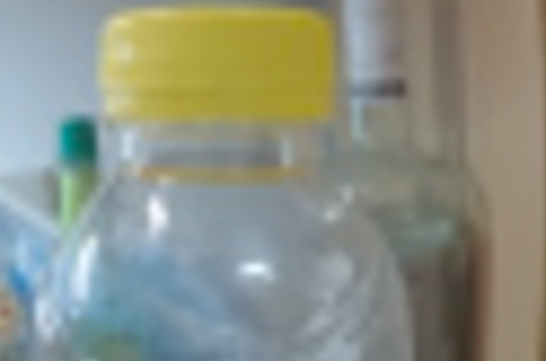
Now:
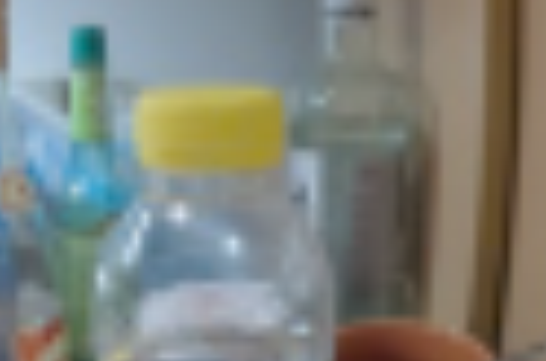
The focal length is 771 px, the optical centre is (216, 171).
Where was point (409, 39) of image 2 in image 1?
[448, 117]
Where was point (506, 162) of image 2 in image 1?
out of view
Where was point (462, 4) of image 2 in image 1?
[511, 71]
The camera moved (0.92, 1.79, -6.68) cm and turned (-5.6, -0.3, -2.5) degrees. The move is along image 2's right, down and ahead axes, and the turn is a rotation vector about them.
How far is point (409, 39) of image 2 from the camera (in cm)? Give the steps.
Same point in image 1: (448, 117)
Lens distortion: too large to triangulate
Depth ≈ 48.3 cm
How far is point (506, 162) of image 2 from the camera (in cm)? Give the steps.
Same point in image 1: out of view, so can't triangulate
Depth ≈ 40.6 cm
